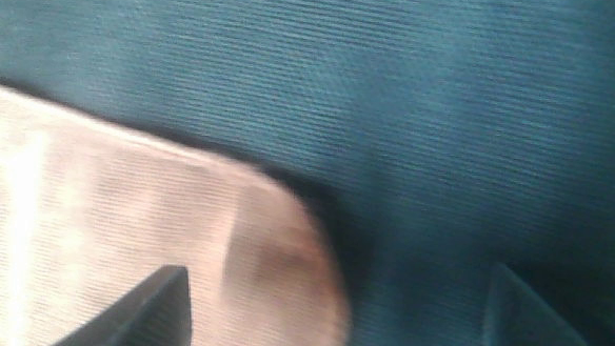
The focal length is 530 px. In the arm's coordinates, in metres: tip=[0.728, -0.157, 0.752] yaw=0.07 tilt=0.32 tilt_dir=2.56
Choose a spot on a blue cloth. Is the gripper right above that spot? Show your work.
Blue cloth: pixel (471, 86)
Going straight down, the gripper lands at: (349, 283)
Offset right in the picture: about 0.027 m
Offset up in the picture: about 0.049 m
Picture right, in the arm's axes = (cos(yaw), sin(yaw)) = (cos(0.07), sin(0.07)) = (0.998, 0.070)
Picture up, in the arm's axes = (-sin(yaw), cos(yaw)) = (-0.070, 0.998)
Move = offset right * picture right + offset up * picture up = 0.027 * (0.998, 0.070) + 0.049 * (-0.070, 0.998) = (0.024, 0.051) m
Target = tip + move = (0.728, -0.157) + (0.024, 0.051) = (0.752, -0.106) m
Length of the move = sqrt(0.024^2 + 0.051^2) = 0.056 m
Lined up (within 0.02 m)? 0.056 >= 0.02, so no
